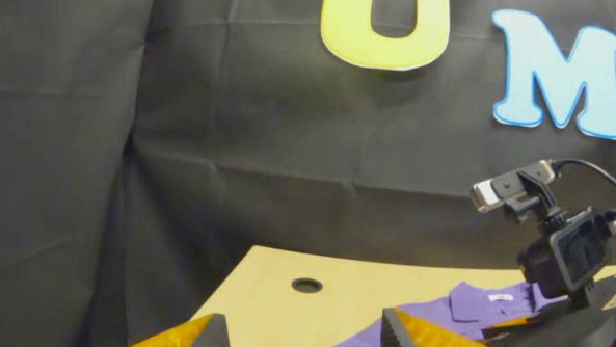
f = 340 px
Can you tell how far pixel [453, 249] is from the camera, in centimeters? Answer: 73.5 centimeters
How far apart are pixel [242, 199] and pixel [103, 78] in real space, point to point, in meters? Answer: 0.563 meters
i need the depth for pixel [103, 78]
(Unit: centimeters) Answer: 77.4 centimeters
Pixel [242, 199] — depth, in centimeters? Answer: 85.8 centimeters
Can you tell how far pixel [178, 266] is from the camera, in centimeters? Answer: 95.7 centimeters
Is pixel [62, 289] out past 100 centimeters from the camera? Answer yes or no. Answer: No
